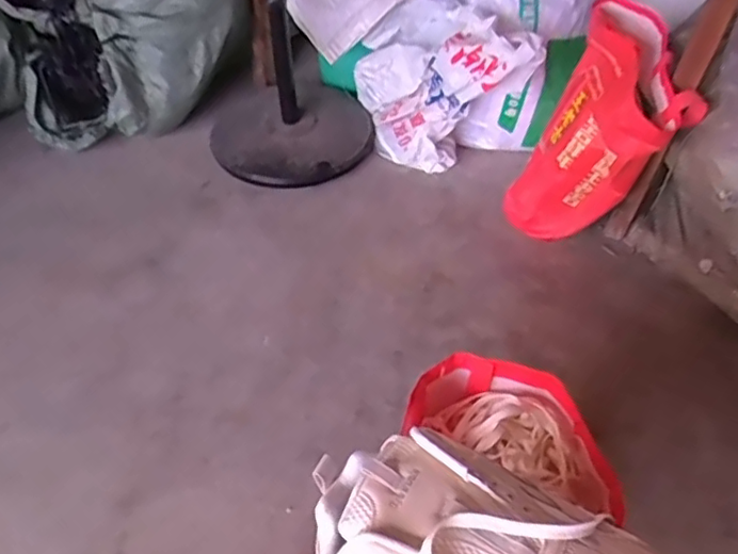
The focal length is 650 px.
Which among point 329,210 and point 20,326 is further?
point 329,210

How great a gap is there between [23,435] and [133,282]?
0.321m

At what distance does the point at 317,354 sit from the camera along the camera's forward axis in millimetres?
1165

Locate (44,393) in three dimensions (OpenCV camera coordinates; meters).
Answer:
(-0.530, 0.191, 1.055)

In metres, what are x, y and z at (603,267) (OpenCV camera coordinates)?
(0.495, -0.019, 1.365)

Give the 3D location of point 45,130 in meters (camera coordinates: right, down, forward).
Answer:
(-0.742, -0.336, 1.482)

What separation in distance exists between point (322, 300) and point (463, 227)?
13.57 inches

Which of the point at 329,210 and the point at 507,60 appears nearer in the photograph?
the point at 507,60

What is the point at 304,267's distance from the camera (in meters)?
1.244

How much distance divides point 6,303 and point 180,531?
1.820 ft

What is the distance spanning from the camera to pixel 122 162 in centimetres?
148.1

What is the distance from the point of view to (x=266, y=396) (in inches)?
41.75

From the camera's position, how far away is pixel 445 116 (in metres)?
1.489

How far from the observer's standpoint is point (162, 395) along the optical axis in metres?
1.060

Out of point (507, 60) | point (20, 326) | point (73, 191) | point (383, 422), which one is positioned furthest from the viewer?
point (73, 191)

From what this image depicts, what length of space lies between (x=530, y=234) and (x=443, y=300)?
290 mm

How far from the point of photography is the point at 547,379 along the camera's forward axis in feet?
2.377

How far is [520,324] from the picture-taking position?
1.218 m

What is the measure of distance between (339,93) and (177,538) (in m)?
1.103

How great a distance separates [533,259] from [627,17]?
0.487 m

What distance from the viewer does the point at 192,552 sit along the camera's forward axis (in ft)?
3.035

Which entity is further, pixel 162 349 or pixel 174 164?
pixel 174 164

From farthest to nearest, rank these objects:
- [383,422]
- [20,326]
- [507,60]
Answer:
[507,60] → [20,326] → [383,422]
